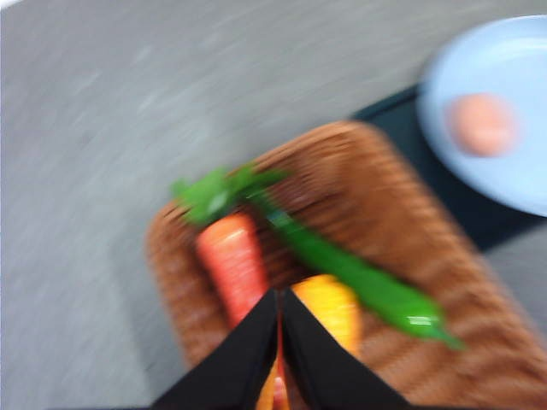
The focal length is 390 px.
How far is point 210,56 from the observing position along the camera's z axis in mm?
443

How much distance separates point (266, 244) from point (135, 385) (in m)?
0.15

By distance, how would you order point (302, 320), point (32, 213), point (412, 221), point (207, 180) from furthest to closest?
1. point (32, 213)
2. point (207, 180)
3. point (412, 221)
4. point (302, 320)

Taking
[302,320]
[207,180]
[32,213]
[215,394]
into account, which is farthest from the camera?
[32,213]

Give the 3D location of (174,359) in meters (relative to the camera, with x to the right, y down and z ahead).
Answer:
(-0.090, 0.127, 0.319)

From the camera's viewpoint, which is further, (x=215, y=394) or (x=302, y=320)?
(x=302, y=320)

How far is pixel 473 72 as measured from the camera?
0.37m

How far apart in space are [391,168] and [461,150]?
0.09 meters

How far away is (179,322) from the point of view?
0.26 m

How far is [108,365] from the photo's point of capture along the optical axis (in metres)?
0.33

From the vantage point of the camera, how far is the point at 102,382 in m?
0.32

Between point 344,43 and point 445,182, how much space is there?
191 millimetres

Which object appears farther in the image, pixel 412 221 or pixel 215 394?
pixel 412 221

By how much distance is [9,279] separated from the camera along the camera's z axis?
0.37m

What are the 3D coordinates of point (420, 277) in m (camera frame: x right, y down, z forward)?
(0.100, 0.053, 0.285)

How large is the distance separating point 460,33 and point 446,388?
1.113 feet

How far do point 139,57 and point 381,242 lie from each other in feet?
1.16

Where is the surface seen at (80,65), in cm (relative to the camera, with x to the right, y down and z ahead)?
(-24.6, -16.8, 47.1)

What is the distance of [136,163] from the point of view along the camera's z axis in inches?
15.81

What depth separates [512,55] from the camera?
1.234 ft

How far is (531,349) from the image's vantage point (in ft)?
0.74

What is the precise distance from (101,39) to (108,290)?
31.9 centimetres
